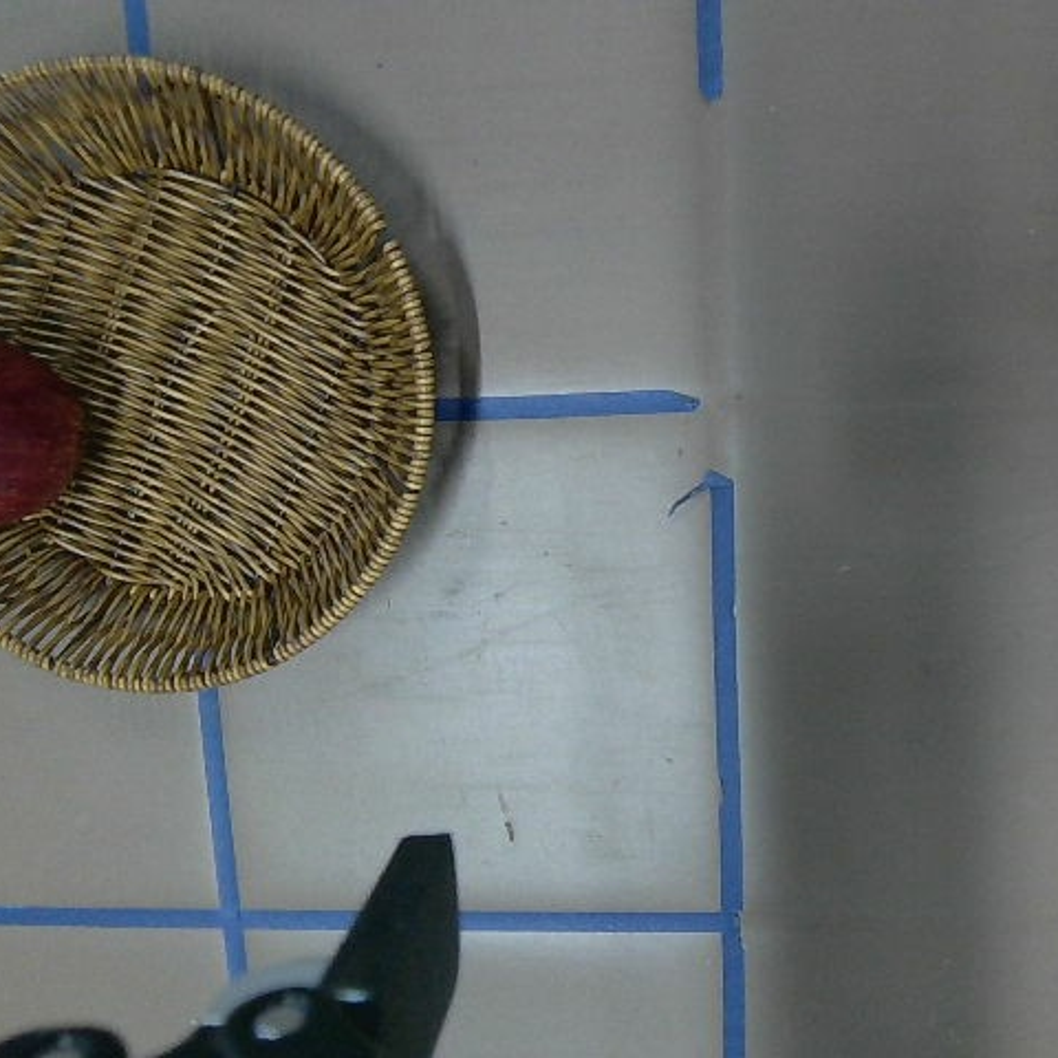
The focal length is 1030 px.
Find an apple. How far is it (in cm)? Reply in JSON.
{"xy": [18, 417], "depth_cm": 39.5}
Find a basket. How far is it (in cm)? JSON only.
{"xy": [155, 232], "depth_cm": 42.2}
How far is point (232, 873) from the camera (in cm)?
47.5
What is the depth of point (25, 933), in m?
0.488
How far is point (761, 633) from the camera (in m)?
0.441
